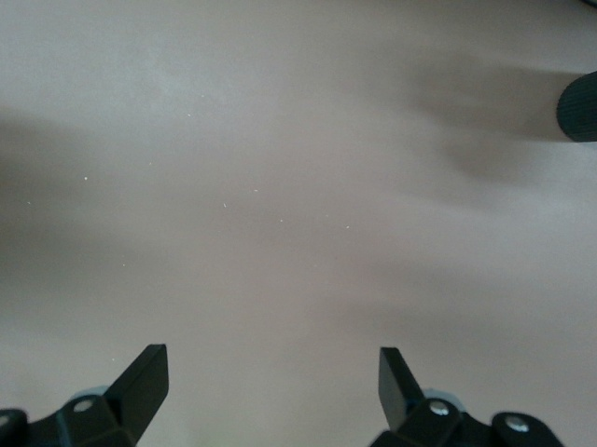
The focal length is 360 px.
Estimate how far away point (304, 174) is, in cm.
54.2
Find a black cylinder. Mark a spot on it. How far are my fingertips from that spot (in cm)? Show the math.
Where the fingertips would meet: pixel (277, 356), depth ~ 16.4 cm
Black cylinder: pixel (576, 106), depth ~ 47.0 cm
Forward = object depth - fingertip depth = 47.0 - 16.4 = 30.6 cm
Right of the fingertips ~ 37.3 cm
Down from the fingertips ~ -21.6 cm
Distance = sqrt(forward**2 + right**2 + down**2) = sqrt(30.6**2 + 37.3**2 + (-21.6)**2) = 52.9 cm
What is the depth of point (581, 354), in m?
0.581
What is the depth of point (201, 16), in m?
0.505
